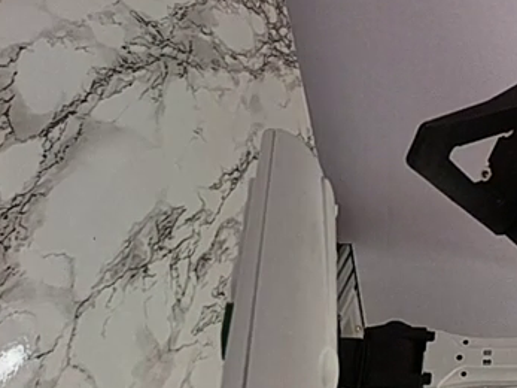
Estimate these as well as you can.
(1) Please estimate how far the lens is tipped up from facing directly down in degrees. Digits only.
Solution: 62
